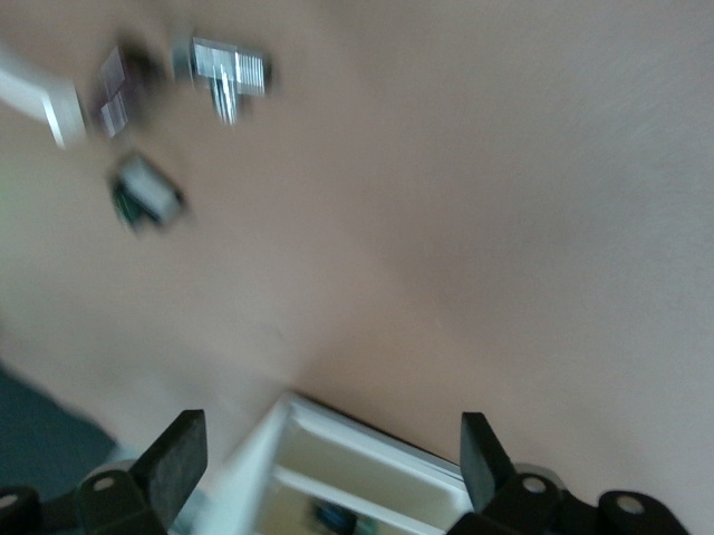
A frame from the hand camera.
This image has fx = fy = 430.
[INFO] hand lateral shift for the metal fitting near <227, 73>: 7.2 cm left.
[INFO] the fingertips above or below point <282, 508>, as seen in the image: Above.
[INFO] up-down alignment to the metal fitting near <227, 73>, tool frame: 17.5 cm up.
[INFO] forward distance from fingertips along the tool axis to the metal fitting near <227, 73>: 11.4 cm.
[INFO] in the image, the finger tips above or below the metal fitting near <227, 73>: Below.
